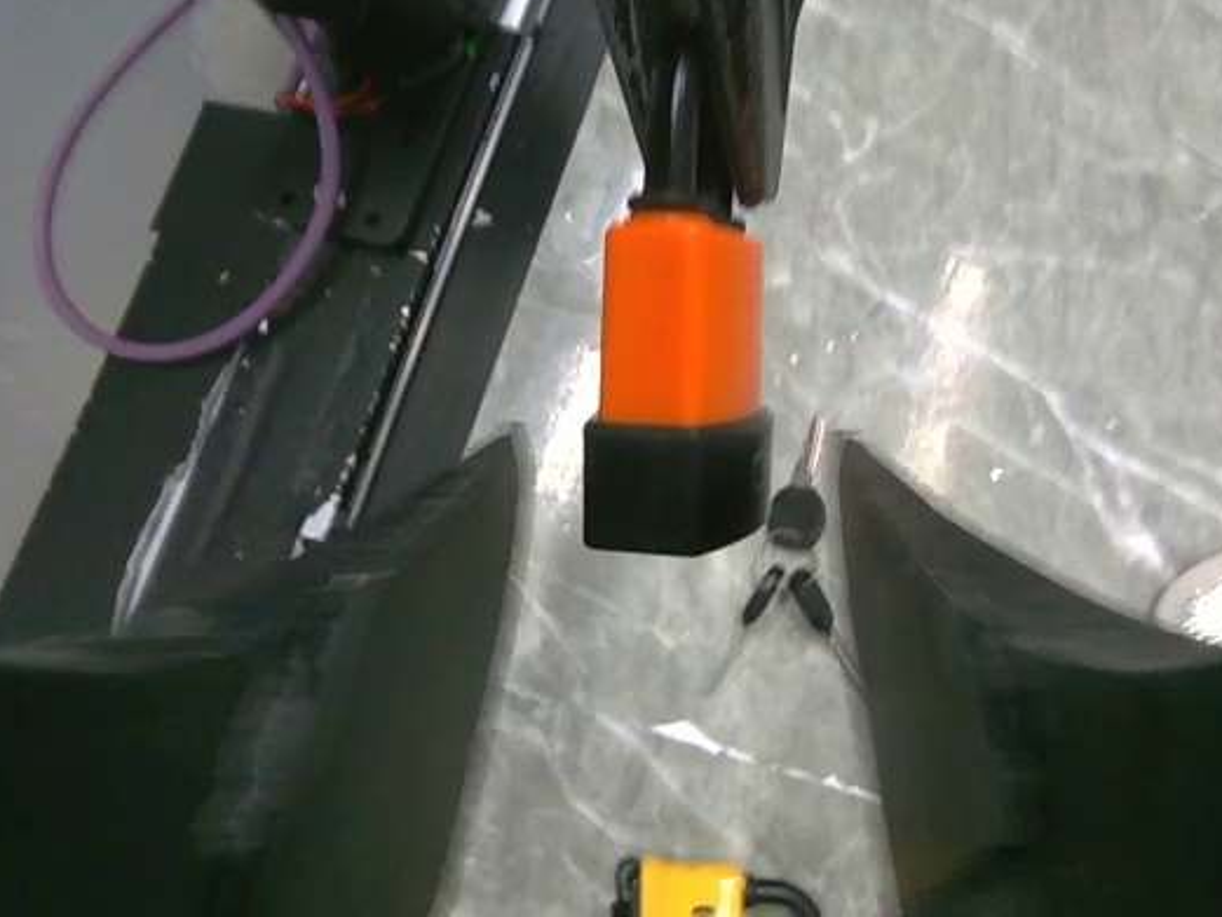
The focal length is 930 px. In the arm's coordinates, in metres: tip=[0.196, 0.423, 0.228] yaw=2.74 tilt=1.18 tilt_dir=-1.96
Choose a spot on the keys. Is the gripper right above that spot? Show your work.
Keys: at (784, 538)
Spot straight below the gripper: (673, 463)
Offset right in the picture: about 0.027 m
Offset up in the picture: about 0.010 m (as if seen from straight overhead; perspective puts the point's pixel below the landing spot)
Picture right, in the arm's axes = (cos(yaw), sin(yaw)) = (cos(2.74), sin(2.74)) = (-0.920, 0.391)
Picture up, in the arm's axes = (-sin(yaw), cos(yaw)) = (-0.391, -0.920)
Move = offset right * picture right + offset up * picture up = 0.027 * (-0.920, 0.391) + 0.010 * (-0.391, -0.920) = (-0.029, 0.001) m
Goal = tip + move = (0.196, 0.423) + (-0.029, 0.001) = (0.167, 0.424) m
Distance to move = sqrt((-0.029)^2 + 0.001^2) = 0.029 m
Lined up (within 0.02 m)? 0.029 >= 0.02, so no
